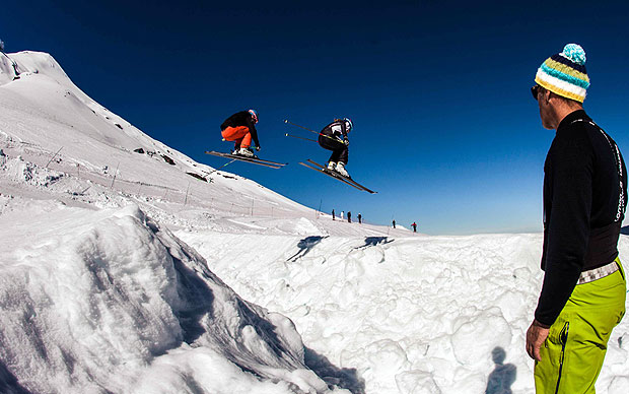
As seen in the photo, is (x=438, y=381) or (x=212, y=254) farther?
(x=212, y=254)

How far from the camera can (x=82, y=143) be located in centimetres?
3491

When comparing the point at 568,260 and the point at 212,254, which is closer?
the point at 568,260

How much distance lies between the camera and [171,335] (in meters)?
2.66

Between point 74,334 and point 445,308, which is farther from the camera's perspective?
point 445,308

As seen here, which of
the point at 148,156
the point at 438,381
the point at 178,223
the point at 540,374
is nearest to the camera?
the point at 540,374

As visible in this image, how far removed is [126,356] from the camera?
7.40 ft

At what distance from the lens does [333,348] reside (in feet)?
18.1

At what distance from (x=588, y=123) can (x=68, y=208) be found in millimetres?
5839

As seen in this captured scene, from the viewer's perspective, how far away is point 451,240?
7.23 meters

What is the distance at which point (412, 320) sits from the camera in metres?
5.63

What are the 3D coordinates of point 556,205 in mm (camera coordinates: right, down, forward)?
(1128, 40, 1641)

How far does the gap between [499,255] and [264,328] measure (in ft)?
14.8

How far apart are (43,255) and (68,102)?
70.8m

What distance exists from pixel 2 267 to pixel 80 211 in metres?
2.50

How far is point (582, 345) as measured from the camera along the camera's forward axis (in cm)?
179

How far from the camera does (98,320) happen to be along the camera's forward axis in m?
2.28

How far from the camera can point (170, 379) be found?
7.18 ft

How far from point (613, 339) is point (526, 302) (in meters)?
1.09

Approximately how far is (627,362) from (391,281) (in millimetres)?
3357

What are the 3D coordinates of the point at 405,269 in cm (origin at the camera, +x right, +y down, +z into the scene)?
(174, 139, 673)

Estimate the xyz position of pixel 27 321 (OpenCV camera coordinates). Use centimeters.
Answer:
(-162, 70, 199)

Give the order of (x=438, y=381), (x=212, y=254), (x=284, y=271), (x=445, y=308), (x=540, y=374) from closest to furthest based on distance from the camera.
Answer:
(x=540, y=374) < (x=438, y=381) < (x=445, y=308) < (x=284, y=271) < (x=212, y=254)
